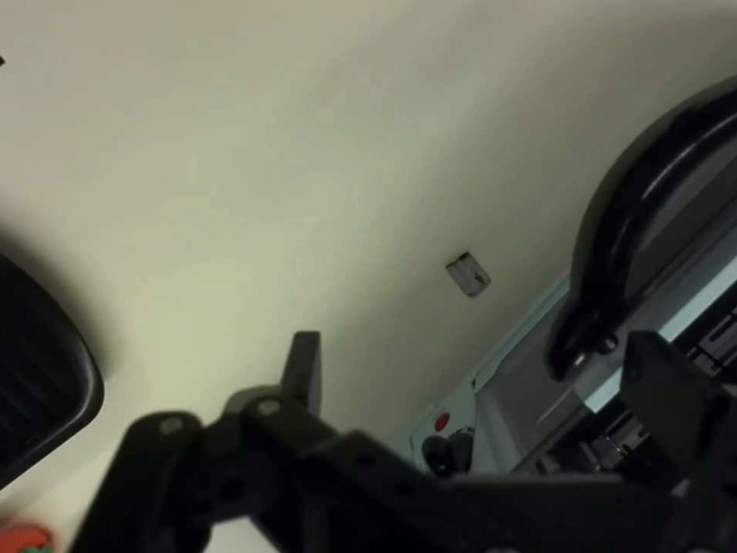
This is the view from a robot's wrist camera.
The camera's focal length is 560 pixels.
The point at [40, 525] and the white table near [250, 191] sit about 0.305 m from each other.
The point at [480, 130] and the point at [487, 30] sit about 0.054 m from each other.
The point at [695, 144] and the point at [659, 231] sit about 0.025 m from each other.
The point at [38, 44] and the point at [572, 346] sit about 0.317 m from each other.
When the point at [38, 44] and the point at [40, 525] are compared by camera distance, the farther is the point at [40, 525].
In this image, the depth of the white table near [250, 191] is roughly 0.338 m.
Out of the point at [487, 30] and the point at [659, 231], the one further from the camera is the point at [487, 30].
